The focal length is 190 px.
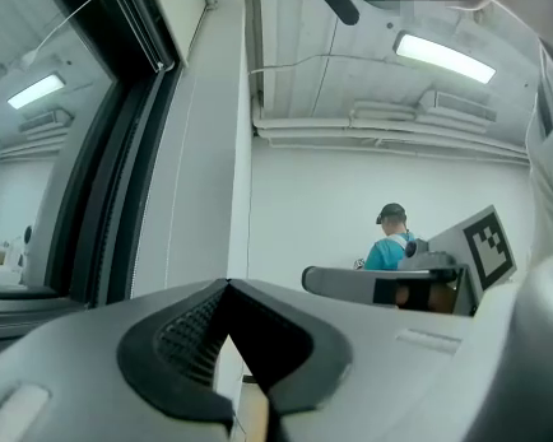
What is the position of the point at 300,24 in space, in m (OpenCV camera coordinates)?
(0.268, -1.397, 1.005)

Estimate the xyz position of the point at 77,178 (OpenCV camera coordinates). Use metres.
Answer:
(-0.501, -0.090, 0.317)

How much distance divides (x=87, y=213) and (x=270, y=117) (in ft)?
5.882

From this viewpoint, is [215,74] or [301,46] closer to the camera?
[215,74]

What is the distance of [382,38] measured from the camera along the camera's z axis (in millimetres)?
1096

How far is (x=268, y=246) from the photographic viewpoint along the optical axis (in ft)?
6.297

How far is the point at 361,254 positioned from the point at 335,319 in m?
2.159

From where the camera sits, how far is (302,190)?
6.717 ft

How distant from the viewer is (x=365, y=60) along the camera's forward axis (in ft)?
4.313

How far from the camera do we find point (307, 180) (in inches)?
81.65

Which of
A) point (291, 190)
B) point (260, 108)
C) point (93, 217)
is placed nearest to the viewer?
point (93, 217)

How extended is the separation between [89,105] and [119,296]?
26.35 inches

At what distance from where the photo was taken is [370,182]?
2.160 m

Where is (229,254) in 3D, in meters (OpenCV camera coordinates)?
(-0.102, 0.076, 0.426)

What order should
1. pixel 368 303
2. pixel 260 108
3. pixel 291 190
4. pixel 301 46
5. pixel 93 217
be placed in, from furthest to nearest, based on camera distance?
pixel 291 190, pixel 260 108, pixel 301 46, pixel 93 217, pixel 368 303

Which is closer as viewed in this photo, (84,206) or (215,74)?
(84,206)

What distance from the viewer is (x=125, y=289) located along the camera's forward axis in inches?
13.67

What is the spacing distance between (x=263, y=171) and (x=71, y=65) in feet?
7.459

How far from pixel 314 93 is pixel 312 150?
632 millimetres

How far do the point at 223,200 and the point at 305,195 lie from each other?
1678 mm

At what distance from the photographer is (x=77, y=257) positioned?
0.958ft

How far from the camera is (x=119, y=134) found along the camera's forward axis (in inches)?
14.01

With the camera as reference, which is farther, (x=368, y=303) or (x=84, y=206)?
(x=84, y=206)
